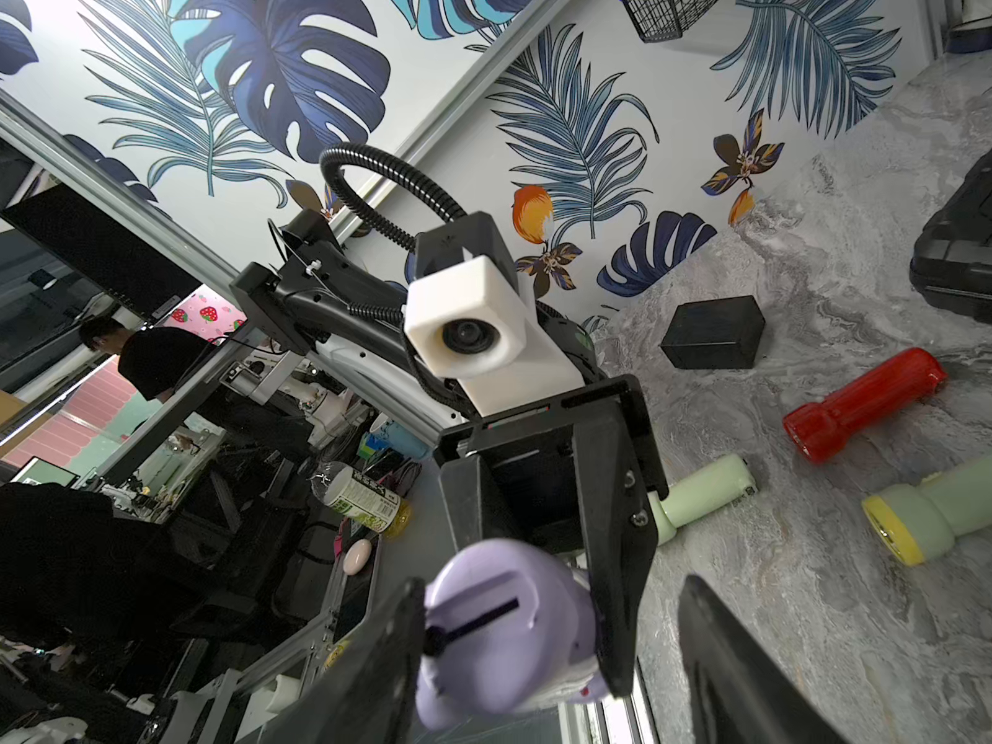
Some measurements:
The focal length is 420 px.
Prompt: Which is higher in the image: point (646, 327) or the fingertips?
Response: Point (646, 327) is higher in the image.

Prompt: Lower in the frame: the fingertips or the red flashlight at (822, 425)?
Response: The fingertips are lower in the frame.

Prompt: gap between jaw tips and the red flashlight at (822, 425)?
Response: Estimated at 13.9 inches.

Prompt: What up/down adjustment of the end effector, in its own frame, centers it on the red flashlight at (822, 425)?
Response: It's 4.6 inches down.

